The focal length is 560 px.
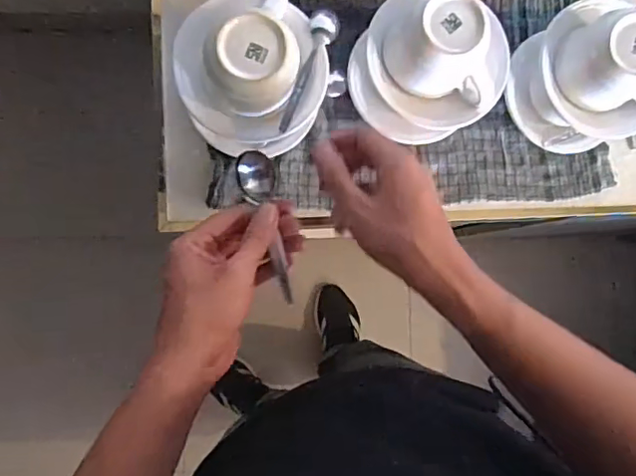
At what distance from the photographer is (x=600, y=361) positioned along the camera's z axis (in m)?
0.39

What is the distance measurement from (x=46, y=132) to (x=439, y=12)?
55.81 inches

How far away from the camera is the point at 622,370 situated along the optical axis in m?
0.39

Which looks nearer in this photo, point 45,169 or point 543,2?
point 543,2

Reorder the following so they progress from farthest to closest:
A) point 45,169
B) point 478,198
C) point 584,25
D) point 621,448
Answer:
point 45,169
point 478,198
point 584,25
point 621,448

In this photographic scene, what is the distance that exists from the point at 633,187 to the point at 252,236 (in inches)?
18.69

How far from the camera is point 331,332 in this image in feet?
4.78

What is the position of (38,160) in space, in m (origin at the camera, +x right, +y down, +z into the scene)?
(-0.812, -0.224, 1.623)

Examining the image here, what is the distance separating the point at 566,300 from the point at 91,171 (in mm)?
1479

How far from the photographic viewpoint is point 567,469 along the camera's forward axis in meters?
0.40

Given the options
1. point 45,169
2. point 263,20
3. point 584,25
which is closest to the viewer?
point 263,20

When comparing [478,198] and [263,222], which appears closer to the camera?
[263,222]

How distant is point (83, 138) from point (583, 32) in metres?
1.42

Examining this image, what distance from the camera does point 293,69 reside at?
48.4 cm

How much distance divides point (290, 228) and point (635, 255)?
1.38 meters

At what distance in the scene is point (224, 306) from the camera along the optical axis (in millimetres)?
405

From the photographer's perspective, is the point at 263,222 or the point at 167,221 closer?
the point at 263,222

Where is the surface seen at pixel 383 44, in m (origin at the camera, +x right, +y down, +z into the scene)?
(0.063, -0.186, 0.537)

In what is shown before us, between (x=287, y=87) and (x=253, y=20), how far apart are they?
6.2 cm

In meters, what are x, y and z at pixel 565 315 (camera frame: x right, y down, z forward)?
(0.768, 0.239, 1.733)

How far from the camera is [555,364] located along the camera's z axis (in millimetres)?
392

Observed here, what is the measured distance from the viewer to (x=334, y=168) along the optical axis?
1.442ft

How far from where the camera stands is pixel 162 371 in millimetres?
388
